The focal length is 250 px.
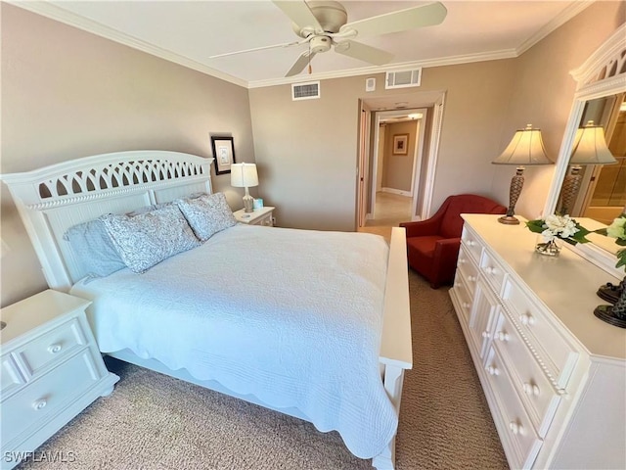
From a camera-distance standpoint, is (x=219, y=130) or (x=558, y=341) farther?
(x=219, y=130)

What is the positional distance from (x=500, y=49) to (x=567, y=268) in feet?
8.37

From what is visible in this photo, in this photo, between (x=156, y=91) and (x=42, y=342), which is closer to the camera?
(x=42, y=342)

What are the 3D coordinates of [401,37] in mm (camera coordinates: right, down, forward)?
(792, -1763, 2246)

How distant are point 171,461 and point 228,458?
293 mm

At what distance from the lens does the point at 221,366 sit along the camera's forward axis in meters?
1.32

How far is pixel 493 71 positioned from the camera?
9.16ft

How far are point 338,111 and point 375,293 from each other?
9.35ft

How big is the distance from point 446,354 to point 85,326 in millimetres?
2471

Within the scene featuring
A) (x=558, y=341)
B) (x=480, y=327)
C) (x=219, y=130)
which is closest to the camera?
(x=558, y=341)

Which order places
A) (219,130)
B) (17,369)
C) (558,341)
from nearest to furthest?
(558,341), (17,369), (219,130)

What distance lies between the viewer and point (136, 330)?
1.47m

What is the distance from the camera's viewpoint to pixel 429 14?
1.21 meters

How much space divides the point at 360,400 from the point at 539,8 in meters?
2.85

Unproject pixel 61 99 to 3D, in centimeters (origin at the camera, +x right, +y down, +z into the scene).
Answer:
(-174, -94, 174)

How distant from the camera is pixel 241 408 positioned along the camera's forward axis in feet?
5.15

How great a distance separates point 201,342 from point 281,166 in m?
3.08

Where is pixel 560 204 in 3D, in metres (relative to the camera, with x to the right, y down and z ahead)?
(1.71, -0.21, 1.73)

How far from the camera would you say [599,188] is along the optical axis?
1.40 m

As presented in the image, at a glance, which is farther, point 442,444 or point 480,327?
point 480,327

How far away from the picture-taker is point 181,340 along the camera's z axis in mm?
1360

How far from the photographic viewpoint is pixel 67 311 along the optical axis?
1.43 metres

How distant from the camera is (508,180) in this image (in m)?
2.67
